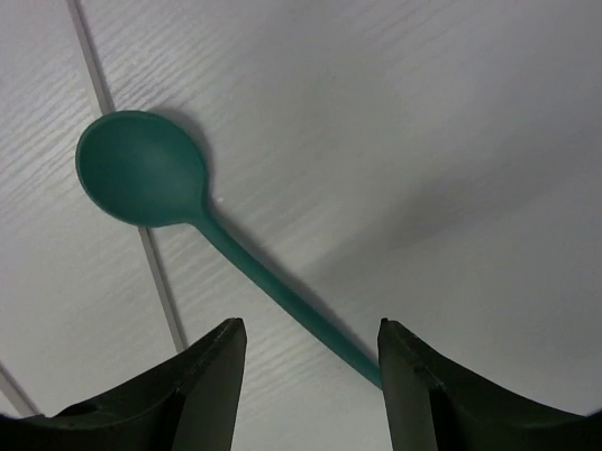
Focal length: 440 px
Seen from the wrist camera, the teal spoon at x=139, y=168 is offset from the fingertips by 5.9 cm to the left.
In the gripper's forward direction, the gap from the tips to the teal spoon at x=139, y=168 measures 4.2 cm.
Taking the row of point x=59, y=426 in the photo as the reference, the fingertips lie above it.
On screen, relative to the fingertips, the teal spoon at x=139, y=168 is higher.
